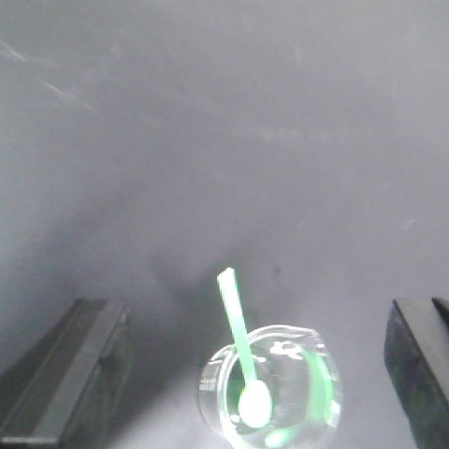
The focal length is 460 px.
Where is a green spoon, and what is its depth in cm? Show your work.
Position in the image: (255, 404)
Edge pixels: (233, 270), (258, 428)
Apparent size = √((258 - 233)² + (428 - 270)²) = 160 px
Real size ≈ 7.9 cm
Distance = focal length × real size / apparent size = 460 × 7.9 / 160 = 22.7 cm
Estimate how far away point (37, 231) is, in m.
0.223
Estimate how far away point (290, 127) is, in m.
0.288
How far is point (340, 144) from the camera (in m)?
0.294
